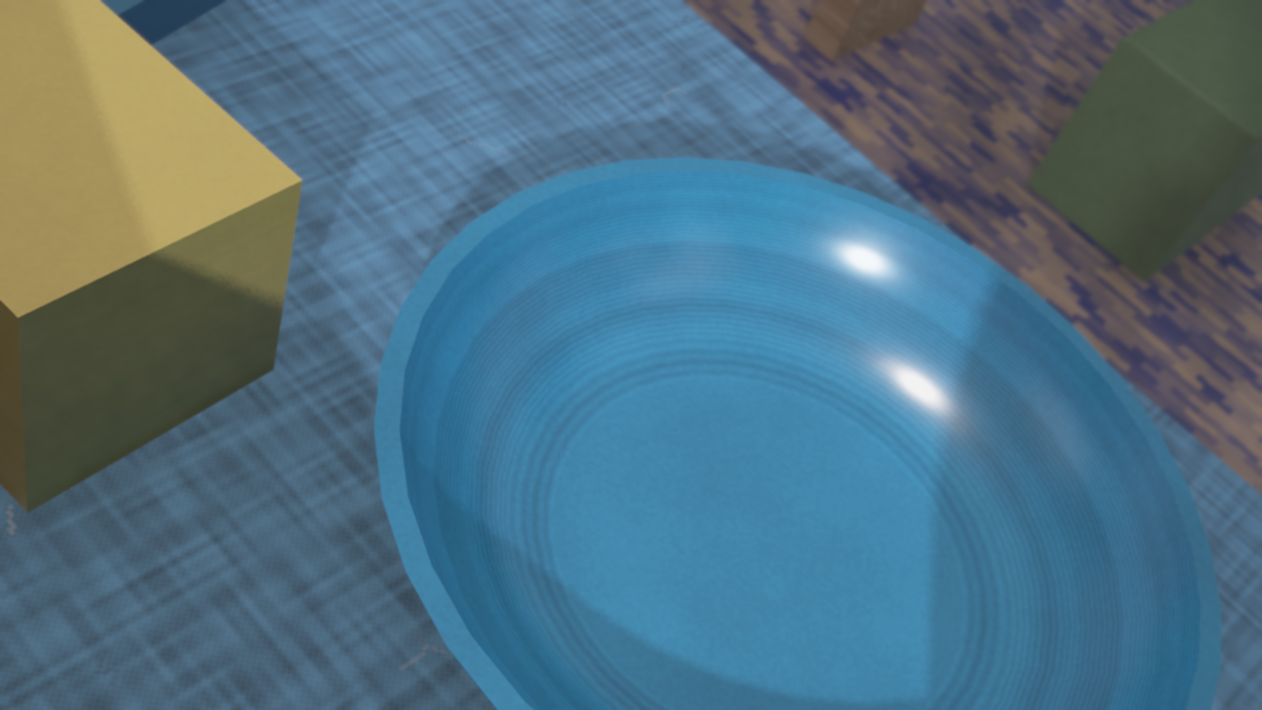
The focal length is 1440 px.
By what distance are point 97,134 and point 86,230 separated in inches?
0.62

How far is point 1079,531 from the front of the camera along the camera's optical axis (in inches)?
8.10

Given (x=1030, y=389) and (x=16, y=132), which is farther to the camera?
(x=1030, y=389)

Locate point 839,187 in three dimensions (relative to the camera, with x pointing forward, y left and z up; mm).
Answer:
(223, -32, 26)

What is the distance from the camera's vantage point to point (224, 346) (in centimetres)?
18.6

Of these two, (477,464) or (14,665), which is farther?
(477,464)

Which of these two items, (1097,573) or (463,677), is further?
(1097,573)

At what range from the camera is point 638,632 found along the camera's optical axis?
0.185m

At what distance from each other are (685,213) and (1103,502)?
0.242 ft

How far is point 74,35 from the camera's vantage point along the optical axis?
0.179 m

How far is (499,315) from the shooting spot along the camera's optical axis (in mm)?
199

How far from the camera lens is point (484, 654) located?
0.153 metres

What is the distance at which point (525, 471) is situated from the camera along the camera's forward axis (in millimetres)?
194

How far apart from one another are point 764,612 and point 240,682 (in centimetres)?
6.8

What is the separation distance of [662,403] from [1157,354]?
1667 mm

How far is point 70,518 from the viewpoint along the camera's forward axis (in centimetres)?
17.7

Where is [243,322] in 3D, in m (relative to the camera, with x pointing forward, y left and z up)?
(0.186, 0.050, 0.004)
